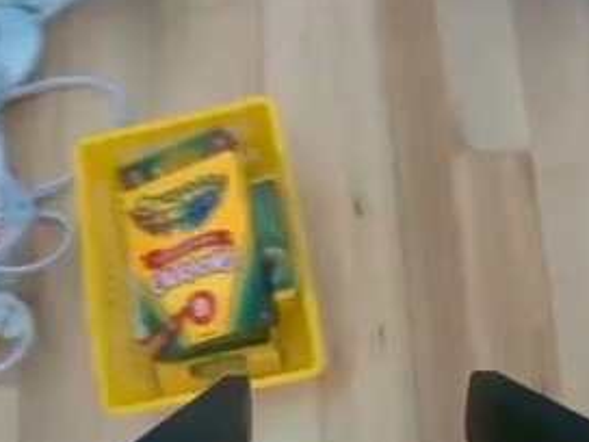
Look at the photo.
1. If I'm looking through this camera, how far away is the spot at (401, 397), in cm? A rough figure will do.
38 centimeters
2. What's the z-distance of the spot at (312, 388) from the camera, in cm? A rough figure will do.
39 centimeters
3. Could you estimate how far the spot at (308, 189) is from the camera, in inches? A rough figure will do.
17 inches
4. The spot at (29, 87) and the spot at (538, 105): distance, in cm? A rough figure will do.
32 centimeters
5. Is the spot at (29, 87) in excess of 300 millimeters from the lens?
yes
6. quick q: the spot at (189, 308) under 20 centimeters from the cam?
no
